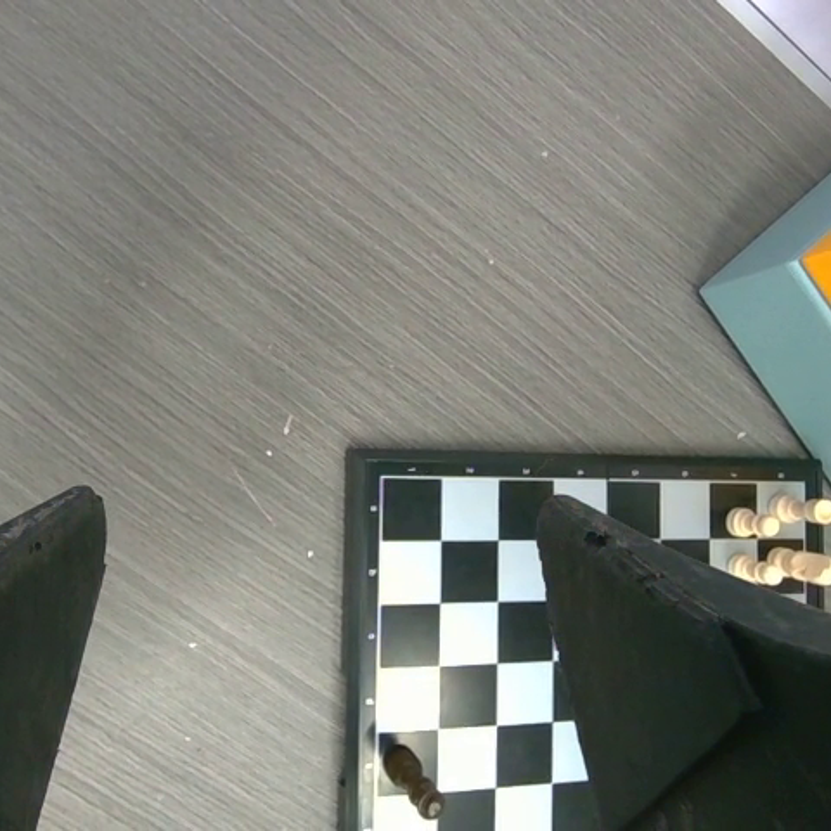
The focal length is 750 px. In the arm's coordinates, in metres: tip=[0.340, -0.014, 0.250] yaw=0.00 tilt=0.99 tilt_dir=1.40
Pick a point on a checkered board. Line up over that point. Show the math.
Checkered board: pixel (457, 693)
Going straight down, the gripper lands at: (210, 501)
Error right in the picture: about 0.124 m
Error up in the picture: about -0.098 m
Picture right, in the arm's axes = (cos(yaw), sin(yaw)) = (cos(0.00), sin(0.00)) = (1.000, 0.000)
Picture up, in the arm's axes = (-sin(yaw), cos(yaw)) = (0.000, 1.000)
Move = error right * picture right + error up * picture up = 0.124 * (1.000, 0.000) + (-0.098) * (0.000, 1.000) = (0.124, -0.098) m
New position = tip + move = (0.340, -0.014) + (0.124, -0.098) = (0.464, -0.112) m
Length of the move = sqrt(0.124^2 + (-0.098)^2) = 0.158 m
Lined up already (within 0.02 m)? 0.158 >= 0.02, so no
